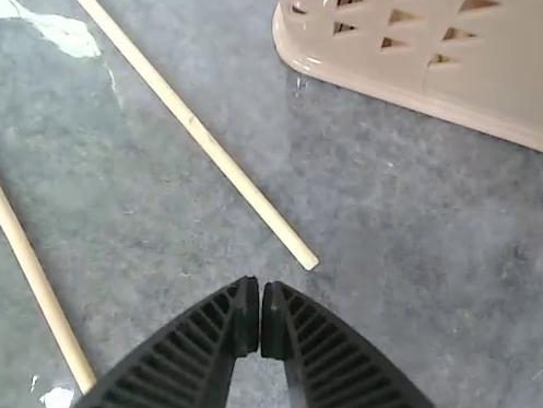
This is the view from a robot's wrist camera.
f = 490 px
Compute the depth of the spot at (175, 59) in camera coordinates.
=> 19.6 cm
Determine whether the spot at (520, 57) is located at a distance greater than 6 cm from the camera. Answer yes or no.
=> Yes
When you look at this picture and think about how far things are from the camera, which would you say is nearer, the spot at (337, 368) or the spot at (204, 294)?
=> The spot at (337, 368)
